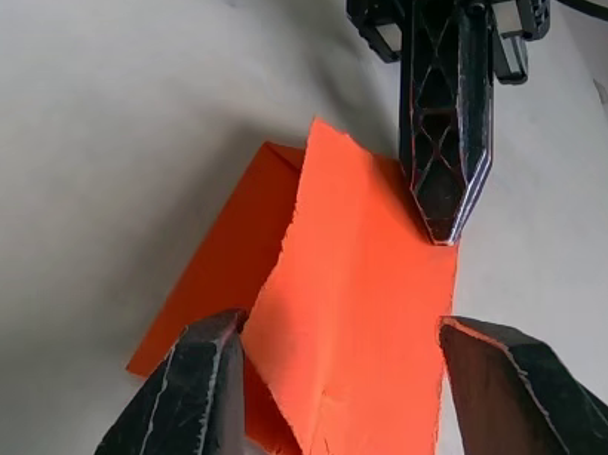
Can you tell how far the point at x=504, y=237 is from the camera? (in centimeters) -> 21.4 centimeters.
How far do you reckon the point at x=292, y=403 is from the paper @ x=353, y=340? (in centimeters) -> 2.9 centimeters.
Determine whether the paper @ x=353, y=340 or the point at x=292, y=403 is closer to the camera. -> The point at x=292, y=403.
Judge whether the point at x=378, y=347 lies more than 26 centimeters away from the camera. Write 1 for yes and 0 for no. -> 0
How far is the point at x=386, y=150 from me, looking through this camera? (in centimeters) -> 19.9 centimeters.
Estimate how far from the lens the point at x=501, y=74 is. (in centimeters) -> 22.1 centimeters.
